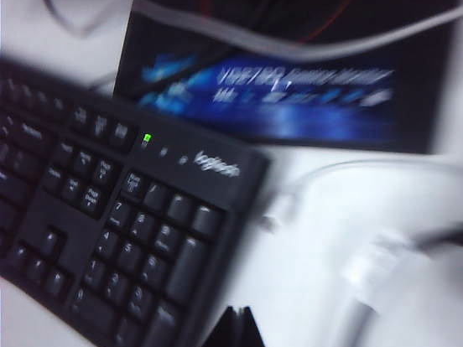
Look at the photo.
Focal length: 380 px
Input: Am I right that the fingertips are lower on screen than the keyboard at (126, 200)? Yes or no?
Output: yes
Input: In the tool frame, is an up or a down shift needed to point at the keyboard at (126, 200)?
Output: down
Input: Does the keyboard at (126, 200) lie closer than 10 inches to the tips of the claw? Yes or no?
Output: yes
